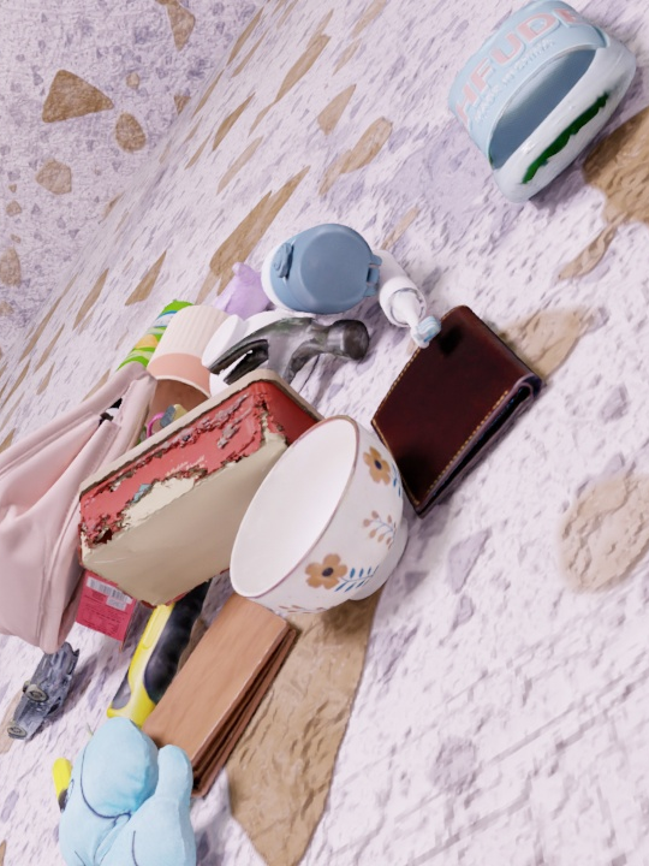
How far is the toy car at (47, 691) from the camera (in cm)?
95.9
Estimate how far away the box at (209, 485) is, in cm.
70.9
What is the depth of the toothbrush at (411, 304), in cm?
72.8
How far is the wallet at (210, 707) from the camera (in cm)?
68.1
